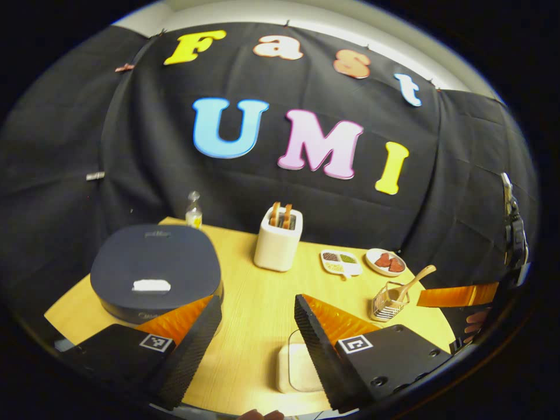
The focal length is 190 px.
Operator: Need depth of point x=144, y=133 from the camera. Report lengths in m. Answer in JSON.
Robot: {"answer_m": 0.66}
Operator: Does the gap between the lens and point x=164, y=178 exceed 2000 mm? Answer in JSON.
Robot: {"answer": false}
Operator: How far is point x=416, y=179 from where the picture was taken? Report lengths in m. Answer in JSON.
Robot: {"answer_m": 0.82}
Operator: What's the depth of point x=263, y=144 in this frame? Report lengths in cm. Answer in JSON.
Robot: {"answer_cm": 77}
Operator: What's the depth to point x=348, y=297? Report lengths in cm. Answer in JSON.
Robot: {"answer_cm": 49}
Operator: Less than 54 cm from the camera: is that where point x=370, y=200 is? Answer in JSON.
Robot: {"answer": false}
